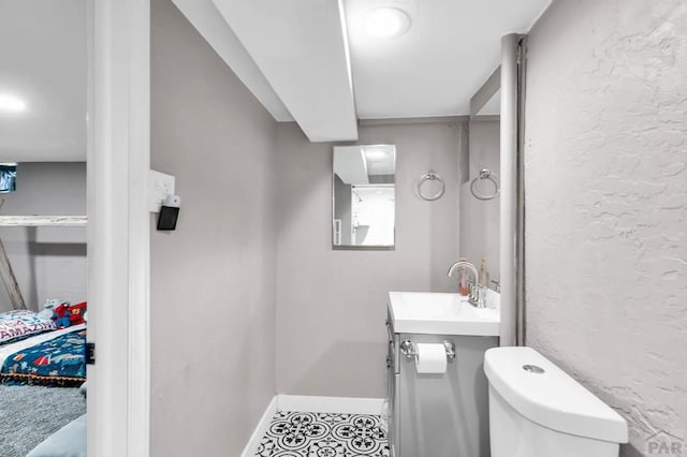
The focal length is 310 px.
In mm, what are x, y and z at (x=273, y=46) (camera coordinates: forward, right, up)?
(1159, -261, 675)

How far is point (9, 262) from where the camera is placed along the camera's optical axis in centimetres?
335

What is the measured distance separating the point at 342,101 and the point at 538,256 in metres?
1.18

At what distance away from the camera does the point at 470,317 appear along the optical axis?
169 centimetres

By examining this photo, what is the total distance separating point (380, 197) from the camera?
240 centimetres

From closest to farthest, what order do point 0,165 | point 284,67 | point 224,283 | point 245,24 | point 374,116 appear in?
point 245,24
point 284,67
point 224,283
point 374,116
point 0,165

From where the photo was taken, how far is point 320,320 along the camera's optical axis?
7.98 feet

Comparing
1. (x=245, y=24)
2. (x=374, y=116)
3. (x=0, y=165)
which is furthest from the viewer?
(x=0, y=165)

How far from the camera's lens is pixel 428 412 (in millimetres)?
1448

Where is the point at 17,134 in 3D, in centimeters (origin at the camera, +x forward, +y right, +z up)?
(255, -266, 77)

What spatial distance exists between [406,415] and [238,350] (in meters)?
0.94

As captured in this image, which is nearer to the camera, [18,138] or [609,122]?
[609,122]

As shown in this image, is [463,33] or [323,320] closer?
[463,33]

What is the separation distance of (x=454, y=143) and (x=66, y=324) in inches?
158

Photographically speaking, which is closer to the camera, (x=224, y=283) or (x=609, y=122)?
(x=609, y=122)

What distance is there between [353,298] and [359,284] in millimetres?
116

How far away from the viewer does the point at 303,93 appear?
1.55 meters

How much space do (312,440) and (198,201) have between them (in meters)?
1.73

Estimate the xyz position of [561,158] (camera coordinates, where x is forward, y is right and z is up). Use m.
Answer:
(1.11, 0.77, 0.25)

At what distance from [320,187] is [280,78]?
1.12 m

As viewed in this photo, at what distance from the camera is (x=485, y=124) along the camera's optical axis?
1.82m

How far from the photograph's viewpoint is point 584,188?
986 mm

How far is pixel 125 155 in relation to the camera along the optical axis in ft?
2.90
